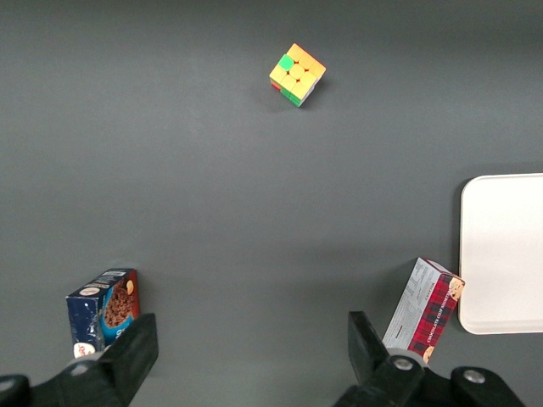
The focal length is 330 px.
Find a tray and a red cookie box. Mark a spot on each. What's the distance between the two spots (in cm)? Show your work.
Tray: at (505, 254), depth ≈ 53.7 cm
Red cookie box: at (423, 310), depth ≈ 46.6 cm
Difference in the image plane ≈ 18.0 cm
Depth difference = 53.7 - 46.6 = 7.1 cm
Distance = √(difference in the image plane² + depth difference²) = √(18.0² + 7.1²) = 19.3 cm
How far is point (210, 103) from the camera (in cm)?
51.6
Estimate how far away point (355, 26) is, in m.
0.499
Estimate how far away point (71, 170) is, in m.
0.533
